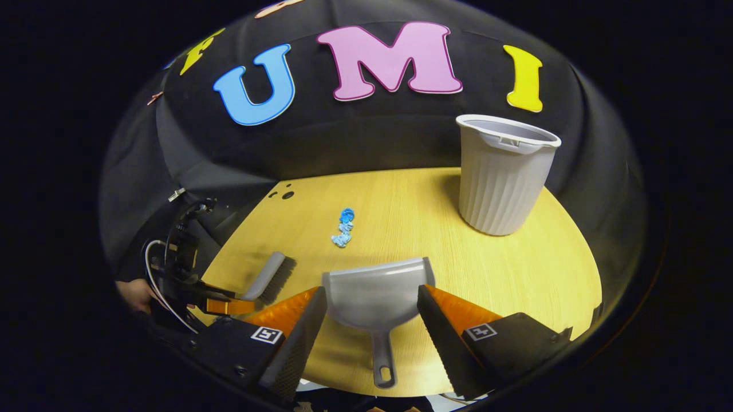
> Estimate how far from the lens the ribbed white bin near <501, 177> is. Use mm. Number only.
252
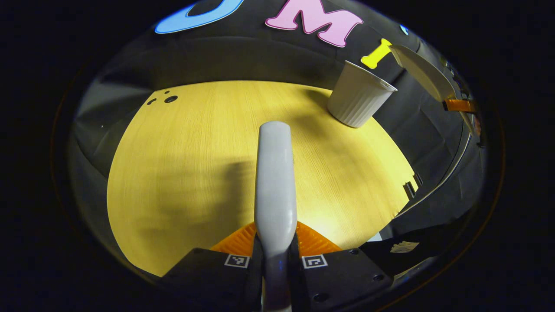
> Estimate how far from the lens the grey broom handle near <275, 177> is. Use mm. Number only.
117
